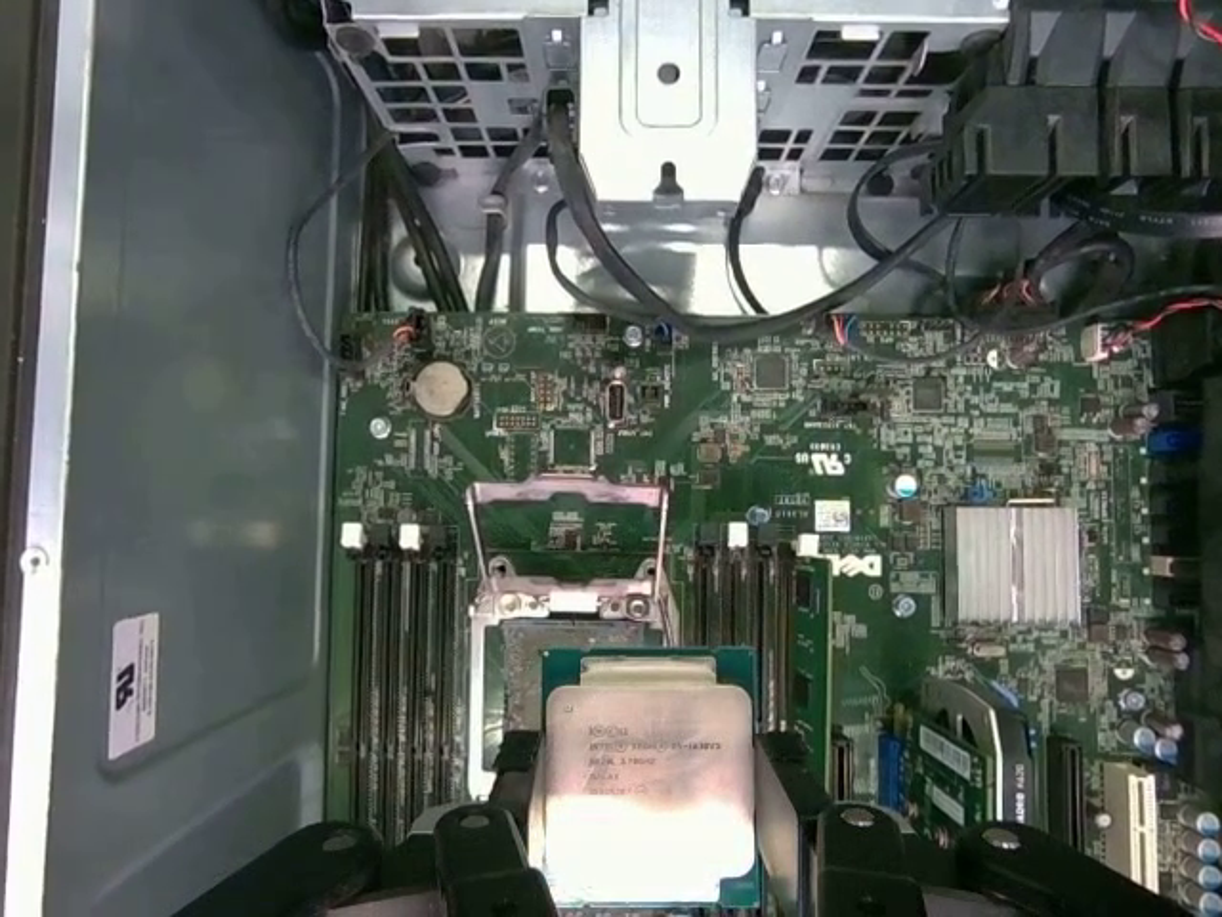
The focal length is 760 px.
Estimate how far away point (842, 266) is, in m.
0.298
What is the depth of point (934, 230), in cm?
26.3
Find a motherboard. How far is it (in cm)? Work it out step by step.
Location: (919, 535)
Edge pixels: (334, 559), (1157, 614)
Span in pixels = √((1157 - 334)² + (614 - 559)²) = 825 px
Physical span ≈ 30.3 cm
Distance = focal length × physical span / span in pixels = 760 × 30.3 / 825 = 27.9 cm
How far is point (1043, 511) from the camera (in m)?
0.269
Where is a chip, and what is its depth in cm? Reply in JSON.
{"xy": [927, 390], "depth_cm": 28.1}
